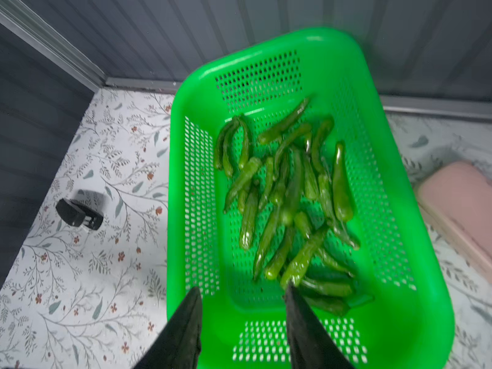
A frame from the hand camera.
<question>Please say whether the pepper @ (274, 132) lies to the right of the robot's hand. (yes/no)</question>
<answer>Yes.</answer>
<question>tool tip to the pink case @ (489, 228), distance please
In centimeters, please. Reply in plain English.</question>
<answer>That's about 28.8 cm.</answer>
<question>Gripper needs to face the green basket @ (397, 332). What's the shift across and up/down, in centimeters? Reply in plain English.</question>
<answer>13.8 cm right and 11.2 cm down should do it.</answer>
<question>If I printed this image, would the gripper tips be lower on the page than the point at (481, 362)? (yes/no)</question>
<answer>No.</answer>
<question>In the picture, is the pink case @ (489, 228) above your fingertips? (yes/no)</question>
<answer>Yes.</answer>
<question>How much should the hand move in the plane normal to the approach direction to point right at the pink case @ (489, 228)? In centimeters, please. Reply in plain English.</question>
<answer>The sideways and vertical offset from the gripper's axis to the pink case @ (489, 228) is 25.8 cm right and 5.3 cm down.</answer>
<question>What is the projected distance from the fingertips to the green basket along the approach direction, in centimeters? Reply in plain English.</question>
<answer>It's 5.0 cm.</answer>
